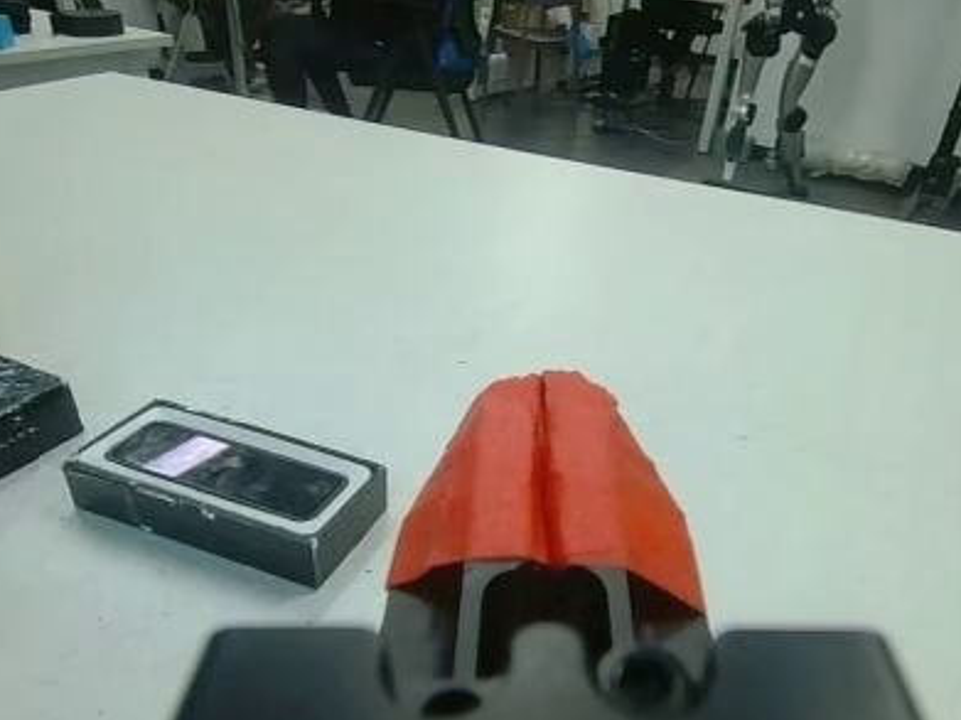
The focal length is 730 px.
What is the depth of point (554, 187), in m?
0.61
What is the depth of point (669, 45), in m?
3.34
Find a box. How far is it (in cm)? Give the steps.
Location: (269, 500)
Endpoints: (93, 442), (364, 532)
Apparent size = √((364 − 93)² + (532 − 442)²) = 286 px
Real size ≈ 10.5 cm
Distance from the camera = focal length × real size / apparent size = 730 × 10.5 / 286 = 26.8 cm
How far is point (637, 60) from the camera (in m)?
3.42
